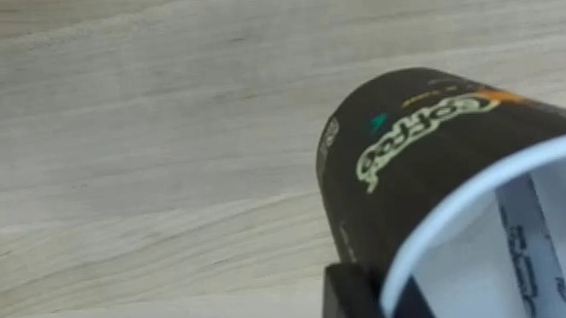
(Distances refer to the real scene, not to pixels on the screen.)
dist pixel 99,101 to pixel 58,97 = 2 cm
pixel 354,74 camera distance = 30 cm
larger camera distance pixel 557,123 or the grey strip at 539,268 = the grey strip at 539,268
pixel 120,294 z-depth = 34 cm
